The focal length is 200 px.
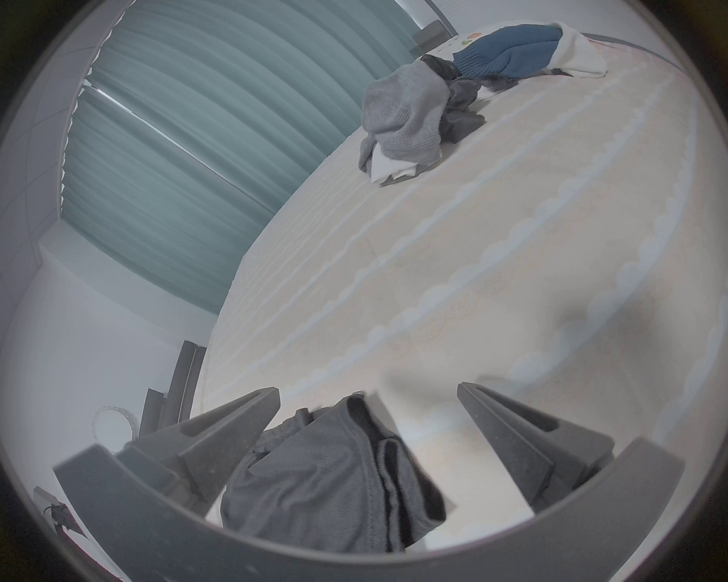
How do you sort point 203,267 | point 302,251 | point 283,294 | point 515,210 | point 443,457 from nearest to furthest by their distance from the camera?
point 443,457 < point 515,210 < point 283,294 < point 302,251 < point 203,267

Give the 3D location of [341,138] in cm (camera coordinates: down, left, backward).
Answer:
(-103.9, 15.0, -111.8)

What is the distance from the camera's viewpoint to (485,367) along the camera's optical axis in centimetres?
10.1

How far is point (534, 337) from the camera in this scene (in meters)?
0.09

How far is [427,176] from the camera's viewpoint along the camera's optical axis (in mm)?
224

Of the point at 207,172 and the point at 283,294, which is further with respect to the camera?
the point at 207,172

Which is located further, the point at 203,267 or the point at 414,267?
the point at 203,267

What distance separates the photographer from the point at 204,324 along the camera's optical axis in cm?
193.4

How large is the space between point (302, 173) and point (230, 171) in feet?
1.77

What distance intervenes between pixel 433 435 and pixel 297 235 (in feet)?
1.67

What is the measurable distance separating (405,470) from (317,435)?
0.08 m

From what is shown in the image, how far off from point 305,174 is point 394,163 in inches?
51.02

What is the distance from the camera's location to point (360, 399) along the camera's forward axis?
0.472ft

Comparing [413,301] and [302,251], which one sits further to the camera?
[302,251]

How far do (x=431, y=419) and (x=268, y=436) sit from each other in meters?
0.19

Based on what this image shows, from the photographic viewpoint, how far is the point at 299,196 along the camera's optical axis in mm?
843

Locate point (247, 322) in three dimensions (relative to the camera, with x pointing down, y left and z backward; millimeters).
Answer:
(80, 300, -459)

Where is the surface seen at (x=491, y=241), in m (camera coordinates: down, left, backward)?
(-0.039, -0.098, -0.131)

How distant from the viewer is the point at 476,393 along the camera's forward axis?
0.245 ft

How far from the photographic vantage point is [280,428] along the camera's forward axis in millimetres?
177

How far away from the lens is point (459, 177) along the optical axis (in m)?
0.18

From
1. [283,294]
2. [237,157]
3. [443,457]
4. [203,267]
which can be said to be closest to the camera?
[443,457]

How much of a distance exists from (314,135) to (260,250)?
0.89 metres
